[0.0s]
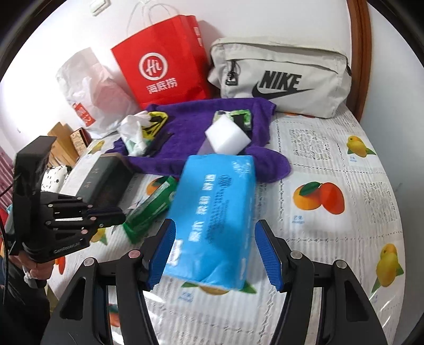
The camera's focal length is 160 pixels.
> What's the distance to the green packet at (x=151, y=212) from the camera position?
~9 inches.
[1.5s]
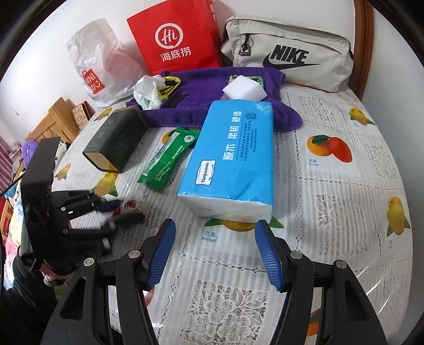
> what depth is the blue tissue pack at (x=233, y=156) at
~6 inches.
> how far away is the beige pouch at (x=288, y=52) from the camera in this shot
~10 inches.
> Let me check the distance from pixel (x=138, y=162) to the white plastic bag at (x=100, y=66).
~15 inches.
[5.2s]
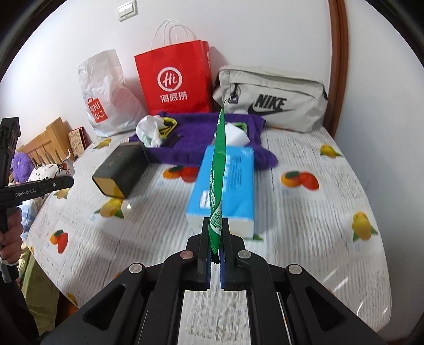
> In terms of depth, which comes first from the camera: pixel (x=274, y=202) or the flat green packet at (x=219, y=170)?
The flat green packet at (x=219, y=170).
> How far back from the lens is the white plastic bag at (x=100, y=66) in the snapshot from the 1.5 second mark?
~12 inches.
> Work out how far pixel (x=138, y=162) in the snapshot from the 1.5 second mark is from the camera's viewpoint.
~10 inches.
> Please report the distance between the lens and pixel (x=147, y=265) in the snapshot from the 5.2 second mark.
~8 inches.
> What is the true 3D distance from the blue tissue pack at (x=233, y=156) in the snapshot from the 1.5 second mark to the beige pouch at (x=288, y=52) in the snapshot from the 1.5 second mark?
~13 inches.
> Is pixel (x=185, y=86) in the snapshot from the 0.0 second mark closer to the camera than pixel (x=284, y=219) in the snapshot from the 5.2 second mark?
No.
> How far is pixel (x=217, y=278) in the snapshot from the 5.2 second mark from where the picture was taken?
~7 inches.
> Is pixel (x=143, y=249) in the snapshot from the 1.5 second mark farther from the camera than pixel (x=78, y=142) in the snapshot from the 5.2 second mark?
No.
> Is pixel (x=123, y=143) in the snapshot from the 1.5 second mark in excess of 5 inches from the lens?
Yes.
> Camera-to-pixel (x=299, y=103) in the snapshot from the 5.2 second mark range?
~15 inches.
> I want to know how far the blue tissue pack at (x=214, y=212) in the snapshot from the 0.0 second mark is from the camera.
~6 inches.
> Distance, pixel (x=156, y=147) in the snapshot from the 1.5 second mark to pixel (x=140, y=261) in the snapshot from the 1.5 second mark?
~9 inches.
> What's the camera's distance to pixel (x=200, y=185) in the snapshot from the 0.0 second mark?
~7 inches.
